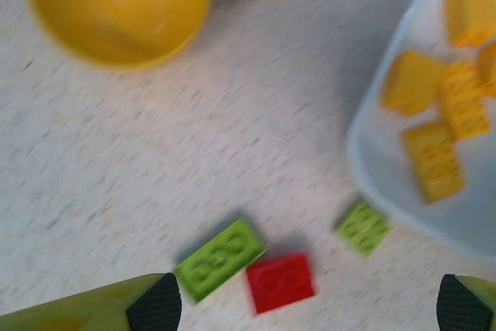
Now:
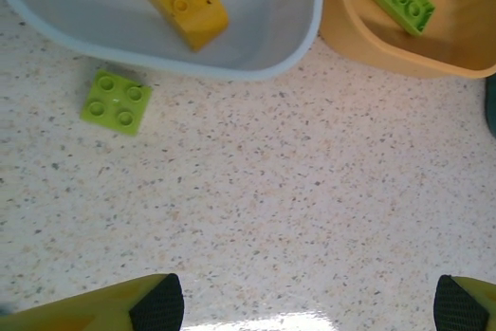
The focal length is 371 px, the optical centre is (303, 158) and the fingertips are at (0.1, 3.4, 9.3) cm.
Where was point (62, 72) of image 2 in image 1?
[329, 191]
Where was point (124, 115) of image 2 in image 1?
[366, 241]
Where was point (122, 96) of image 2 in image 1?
[370, 228]
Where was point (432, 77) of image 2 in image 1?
out of view
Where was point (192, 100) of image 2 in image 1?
[409, 241]
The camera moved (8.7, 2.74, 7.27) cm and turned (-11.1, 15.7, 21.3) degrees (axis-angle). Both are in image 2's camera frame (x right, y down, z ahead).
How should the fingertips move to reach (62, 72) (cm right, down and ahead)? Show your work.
Same point in image 1: (329, 191)
Lens distortion: small
Corrected for the turn = (329, 191) rotated by (11.1, -15.7, -21.3) degrees = (225, 127)
Parallax in x = 225 - 62 = 163 px
Pixels from centre = 225 - 303 = -78 px
Depth = (focal length · move right - pixels from centre · move ahead) / parallax = (371 · 8.7 - (-78) · 7.27) / 163 = (3227.7 - (-567.06)) / 163 = 3794.76 / 163 = 23.3 cm
Right of the camera ≈ -15.4 cm
Down from the camera ≈ -5.5 cm
Offset = (right, down, depth) - fingertips = (-15.4, -5.5, 23.3) - (0.1, 3.4, 9.3) = (-15.5, -8.9, 14.0) cm
Between the fingers? no
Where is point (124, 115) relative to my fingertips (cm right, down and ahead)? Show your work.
Same point in image 1: (366, 241)
Lens distortion: small
Corrected for the turn = (366, 241) rotated by (11.1, -15.7, -21.3) degrees = (277, 159)
Parallax in x = 277 - 124 = 153 px
Pixels from centre = 277 - 303 = -26 px
Depth = (focal length · move right - pixels from centre · move ahead) / parallax = (371 · 8.7 - (-26) · 7.27) / 153 = (3227.7 - (-189.02)) / 153 = 3416.72 / 153 = 22.3 cm
Right of the camera = (x - centre x) · depth / focal length = (124 - 303) · 22.3 / 371 = -10.8 cm
Down from the camera = (y - centre y) · depth / focal length = (115 - 158) · 22.3 / 371 = -2.6 cm
Offset = (right, down, depth) - fingertips = (-10.8, -2.6, 22.3) - (0.1, 3.4, 9.3) = (-10.9, -6.0, 13.0) cm
Between the fingers? no
